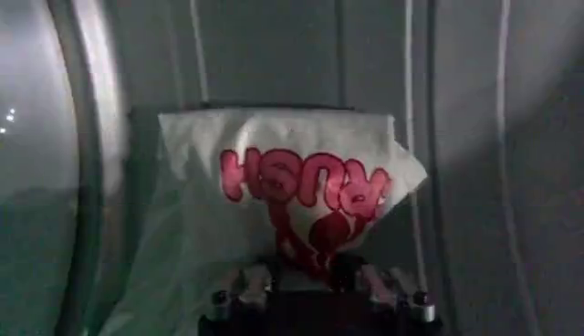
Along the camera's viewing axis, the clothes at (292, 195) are 0.16 metres out.
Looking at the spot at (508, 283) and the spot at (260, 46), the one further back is the spot at (508, 283).
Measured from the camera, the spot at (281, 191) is 0.16 metres away.
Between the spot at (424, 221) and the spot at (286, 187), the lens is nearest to the spot at (286, 187).
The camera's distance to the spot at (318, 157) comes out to 0.15 metres.
